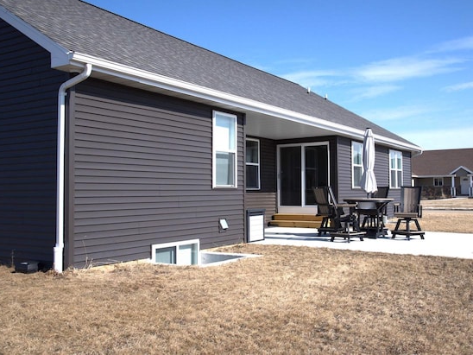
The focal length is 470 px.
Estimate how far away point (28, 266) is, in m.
5.965
